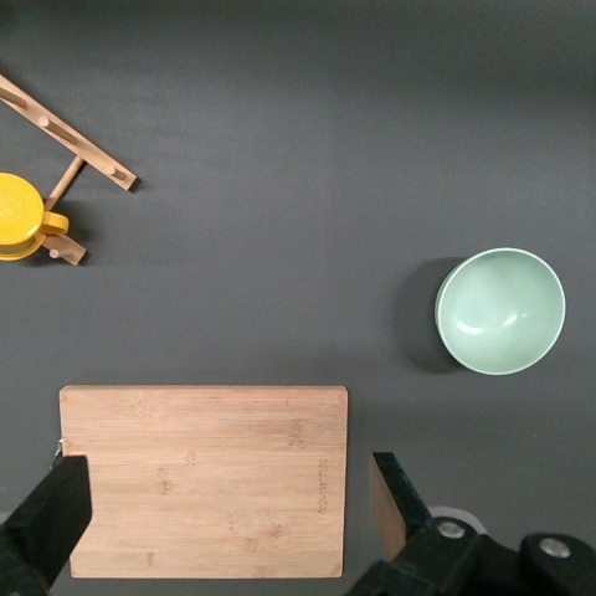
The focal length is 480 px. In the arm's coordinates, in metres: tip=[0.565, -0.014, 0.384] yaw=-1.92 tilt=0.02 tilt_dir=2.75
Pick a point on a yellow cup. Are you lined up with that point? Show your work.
Yellow cup: pixel (8, 224)
Spot straight below the gripper: (253, 320)
Offset right in the image ≈ -0.219 m
Offset up in the image ≈ 0.108 m
Image right, in the arm's axes = (cos(yaw), sin(yaw)) = (cos(-1.92), sin(-1.92)) = (-0.342, -0.940)
Image up, in the arm's axes = (-sin(yaw), cos(yaw)) = (0.940, -0.342)
Move = offset right * image right + offset up * image up = -0.219 * (-0.342, -0.940) + 0.108 * (0.940, -0.342) = (0.176, 0.169) m
Goal = tip + move = (0.565, -0.014) + (0.176, 0.169) = (0.741, 0.155) m
Length of the move = sqrt(0.176^2 + 0.169^2) = 0.244 m
Lined up (within 0.02 m)? 0.244 >= 0.02, so no
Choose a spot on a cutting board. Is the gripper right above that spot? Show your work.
Cutting board: pixel (217, 481)
Spot straight below the gripper: (253, 320)
Offset right in the image ≈ -0.046 m
Offset up in the image ≈ -0.189 m
Image right, in the arm's axes = (cos(yaw), sin(yaw)) = (cos(-1.92), sin(-1.92)) = (-0.342, -0.940)
Image up, in the arm's axes = (-sin(yaw), cos(yaw)) = (0.940, -0.342)
Move = offset right * image right + offset up * image up = -0.046 * (-0.342, -0.940) + (-0.189) * (0.940, -0.342) = (-0.162, 0.108) m
Goal = tip + move = (0.565, -0.014) + (-0.162, 0.108) = (0.403, 0.094) m
Length of the move = sqrt((-0.162)^2 + 0.108^2) = 0.195 m
Lined up (within 0.02 m)? 0.195 >= 0.02, so no
